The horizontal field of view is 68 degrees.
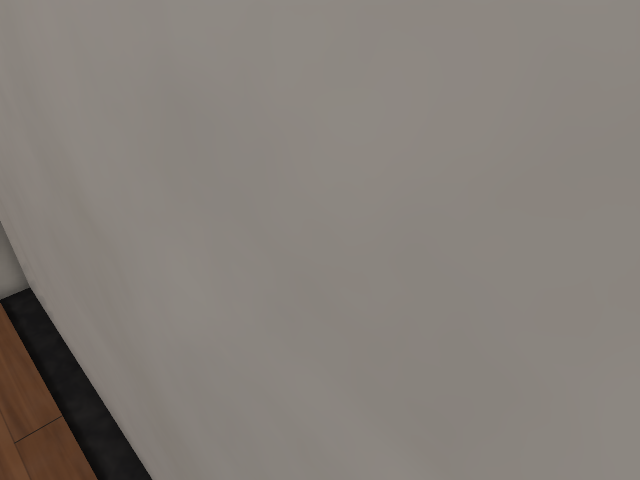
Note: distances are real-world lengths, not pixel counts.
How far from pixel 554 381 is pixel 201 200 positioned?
0.177 meters

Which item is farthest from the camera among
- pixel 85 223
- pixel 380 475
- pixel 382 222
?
pixel 85 223

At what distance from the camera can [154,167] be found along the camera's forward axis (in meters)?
0.270

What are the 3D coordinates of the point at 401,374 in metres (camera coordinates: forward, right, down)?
(0.170, 0.029, 0.048)

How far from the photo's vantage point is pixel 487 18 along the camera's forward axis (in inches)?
3.85

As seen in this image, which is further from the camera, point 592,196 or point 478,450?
point 478,450

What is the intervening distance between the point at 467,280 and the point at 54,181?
19.31 inches

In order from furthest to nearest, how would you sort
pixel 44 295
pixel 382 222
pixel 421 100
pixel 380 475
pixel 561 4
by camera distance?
pixel 44 295 → pixel 380 475 → pixel 382 222 → pixel 421 100 → pixel 561 4

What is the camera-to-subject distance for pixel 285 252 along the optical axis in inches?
7.78

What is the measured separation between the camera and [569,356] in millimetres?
115

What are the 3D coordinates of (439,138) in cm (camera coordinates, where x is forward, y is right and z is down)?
(11.8, 3.0, -2.5)

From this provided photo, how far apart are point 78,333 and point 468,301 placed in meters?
0.925

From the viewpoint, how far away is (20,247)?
1089mm

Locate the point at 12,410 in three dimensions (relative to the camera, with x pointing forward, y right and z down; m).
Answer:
(1.030, -0.662, 0.367)

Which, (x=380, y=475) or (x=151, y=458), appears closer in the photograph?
(x=380, y=475)

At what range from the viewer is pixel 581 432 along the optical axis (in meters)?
0.121

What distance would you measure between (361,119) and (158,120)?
0.467 ft

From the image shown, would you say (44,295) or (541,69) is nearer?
(541,69)

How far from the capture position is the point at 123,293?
0.463 m

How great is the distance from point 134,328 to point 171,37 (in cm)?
36.4

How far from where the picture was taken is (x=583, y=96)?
9.0 cm

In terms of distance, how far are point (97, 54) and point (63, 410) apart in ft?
3.356

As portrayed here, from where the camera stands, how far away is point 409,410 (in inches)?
6.91
